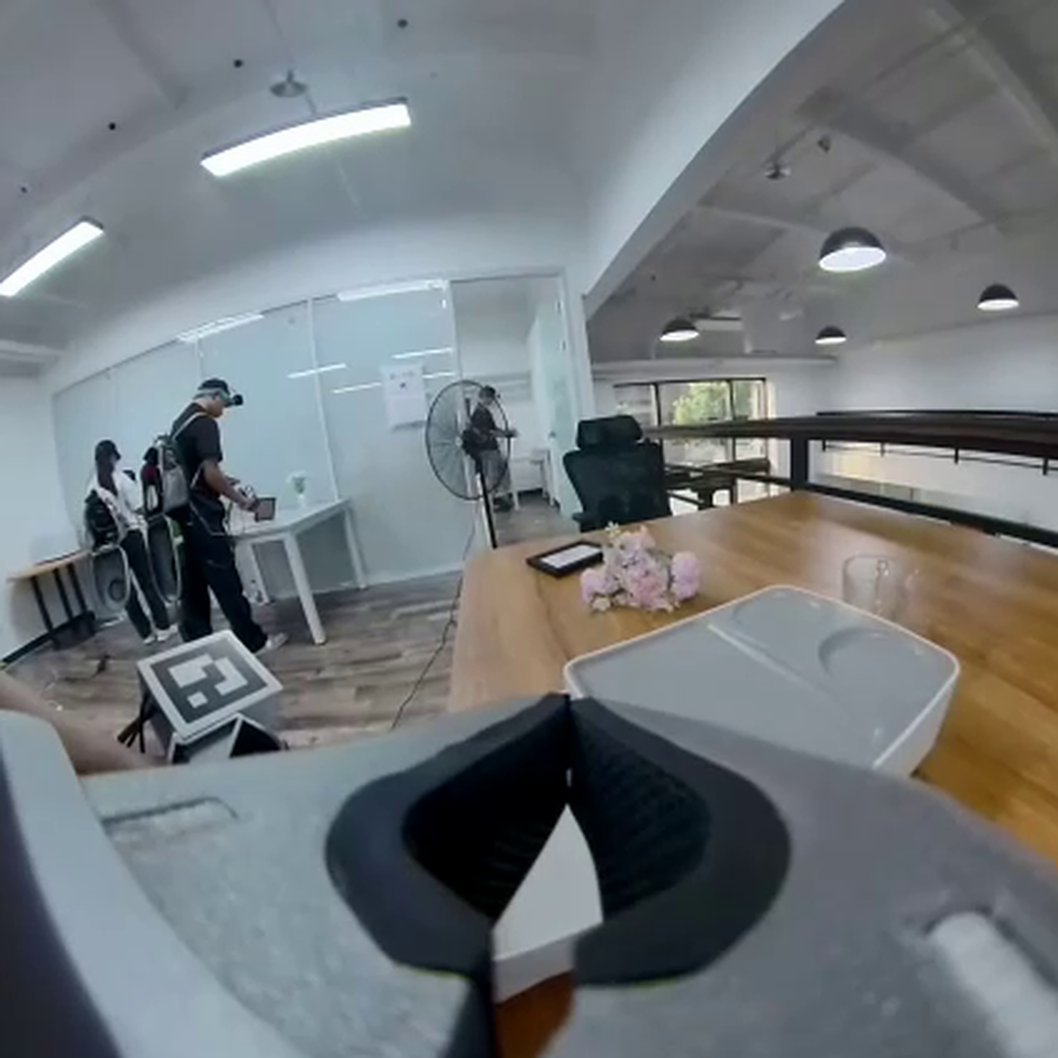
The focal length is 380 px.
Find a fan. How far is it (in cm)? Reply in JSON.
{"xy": [463, 446], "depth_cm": 258.0}
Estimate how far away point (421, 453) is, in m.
2.980
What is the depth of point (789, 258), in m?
4.149
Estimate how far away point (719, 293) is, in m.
4.955
